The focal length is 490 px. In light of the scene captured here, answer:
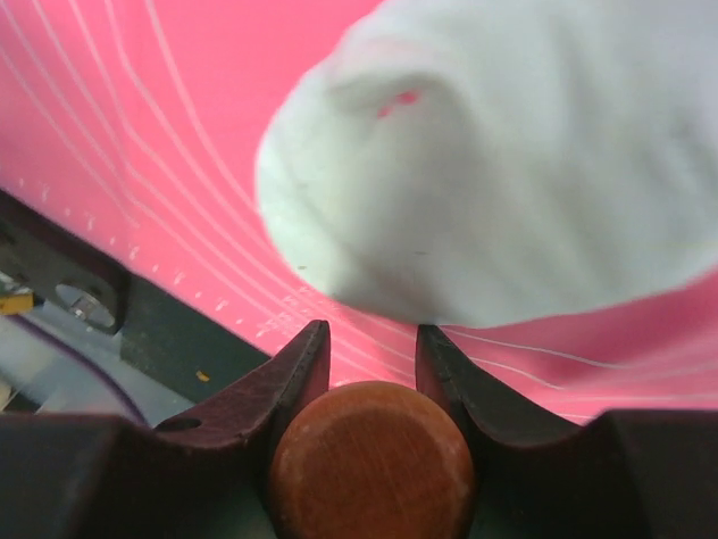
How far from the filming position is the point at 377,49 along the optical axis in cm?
8.9

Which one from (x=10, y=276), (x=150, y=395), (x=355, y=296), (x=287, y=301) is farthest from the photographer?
(x=150, y=395)

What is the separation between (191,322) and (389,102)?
163 mm

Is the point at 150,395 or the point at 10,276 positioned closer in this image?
the point at 10,276

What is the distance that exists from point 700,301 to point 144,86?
0.137 m

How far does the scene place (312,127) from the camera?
0.109 metres

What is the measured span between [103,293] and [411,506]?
19.5 centimetres

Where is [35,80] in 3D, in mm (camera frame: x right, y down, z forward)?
(-90, -53, 140)

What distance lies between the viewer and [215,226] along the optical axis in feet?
0.521

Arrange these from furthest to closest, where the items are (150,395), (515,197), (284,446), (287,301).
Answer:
(150,395) > (287,301) > (515,197) > (284,446)

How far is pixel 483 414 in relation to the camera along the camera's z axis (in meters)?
0.076

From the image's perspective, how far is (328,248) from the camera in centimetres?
13.6

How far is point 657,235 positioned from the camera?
9.1 centimetres

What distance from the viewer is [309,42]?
0.095m

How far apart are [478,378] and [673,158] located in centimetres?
5.1

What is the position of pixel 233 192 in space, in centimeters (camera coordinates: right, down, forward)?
(-3.5, -2.2, 14.1)

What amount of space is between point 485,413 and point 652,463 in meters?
0.047

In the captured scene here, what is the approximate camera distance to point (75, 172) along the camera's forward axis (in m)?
0.169

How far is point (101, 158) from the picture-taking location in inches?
6.13

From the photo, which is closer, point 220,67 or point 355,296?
point 220,67

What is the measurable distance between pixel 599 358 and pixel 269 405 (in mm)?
91

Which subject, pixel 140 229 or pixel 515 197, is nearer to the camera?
pixel 515 197

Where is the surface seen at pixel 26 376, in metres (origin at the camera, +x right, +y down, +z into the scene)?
(-0.330, 0.107, 0.502)
